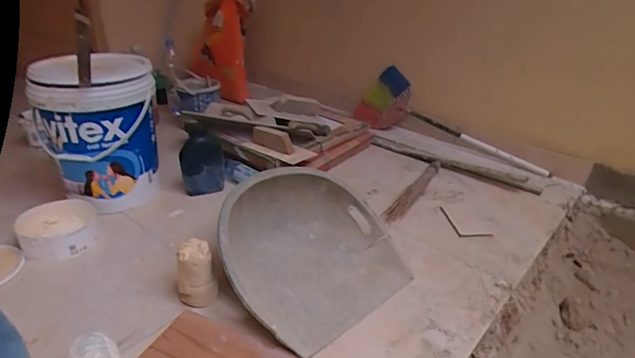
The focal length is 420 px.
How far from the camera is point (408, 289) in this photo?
3.225 feet

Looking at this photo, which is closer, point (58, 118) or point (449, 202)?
point (58, 118)

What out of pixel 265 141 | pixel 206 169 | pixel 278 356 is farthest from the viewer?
pixel 265 141

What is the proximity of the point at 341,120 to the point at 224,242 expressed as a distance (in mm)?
967

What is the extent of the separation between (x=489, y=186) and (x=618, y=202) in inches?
16.59

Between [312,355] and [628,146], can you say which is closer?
[312,355]

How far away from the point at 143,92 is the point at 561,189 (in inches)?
53.57

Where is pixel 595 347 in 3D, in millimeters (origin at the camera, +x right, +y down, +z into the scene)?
(717, 433, 1085)

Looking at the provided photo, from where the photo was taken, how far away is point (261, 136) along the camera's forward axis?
148.2 cm

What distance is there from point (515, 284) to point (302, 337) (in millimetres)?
532

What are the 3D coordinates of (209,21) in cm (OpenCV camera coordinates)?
(-60.0, -87.2, 233.3)

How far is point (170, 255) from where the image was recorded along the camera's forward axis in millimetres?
1081

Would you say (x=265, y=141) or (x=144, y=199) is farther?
(x=265, y=141)

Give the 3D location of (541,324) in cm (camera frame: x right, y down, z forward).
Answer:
(56.9, 36.8, 106.7)

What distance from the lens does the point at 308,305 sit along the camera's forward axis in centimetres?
93.7

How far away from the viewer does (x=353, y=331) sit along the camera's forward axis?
866mm

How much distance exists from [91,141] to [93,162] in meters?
0.065

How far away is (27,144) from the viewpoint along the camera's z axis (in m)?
1.665

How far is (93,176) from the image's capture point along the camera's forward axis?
1.186 m

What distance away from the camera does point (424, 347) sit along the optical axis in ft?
2.767

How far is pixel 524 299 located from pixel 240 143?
1024 millimetres

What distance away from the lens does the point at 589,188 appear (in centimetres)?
144.9

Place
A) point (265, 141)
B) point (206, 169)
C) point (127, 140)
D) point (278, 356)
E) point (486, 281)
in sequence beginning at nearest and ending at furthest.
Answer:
1. point (278, 356)
2. point (486, 281)
3. point (127, 140)
4. point (206, 169)
5. point (265, 141)
